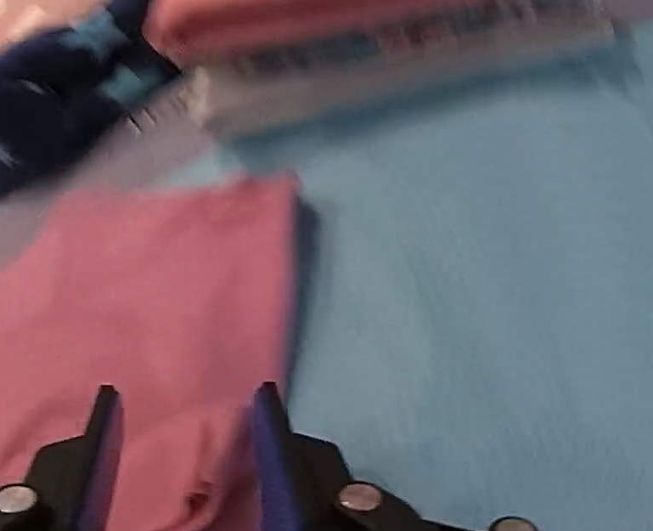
depth from camera for pixel <523, 280>
A rough figure will do.

0.17m.

the depth at pixel <236, 66>? A rough figure will do.

Its depth is about 0.23m.

What is the direct line distance between pixel <523, 280> and pixel <27, 345>? A rough figure will do.

0.23m

Distance from camera: which is greater, pixel <149, 360> or pixel <464, 425>?

It would be pixel <149, 360>.

Can you tell how far pixel <507, 12> is from the camera? A rough figure will do.

About 0.21m.

Estimate depth: pixel <27, 345>. A rough figure will do.

Roughly 0.23m.

Pixel <43, 408> — depth? A rough figure will do.

About 0.21m from the camera.

Can you estimate how far pixel <236, 66> is from pixel <507, 12>? A rough figure will do.

They're about 0.13m apart.

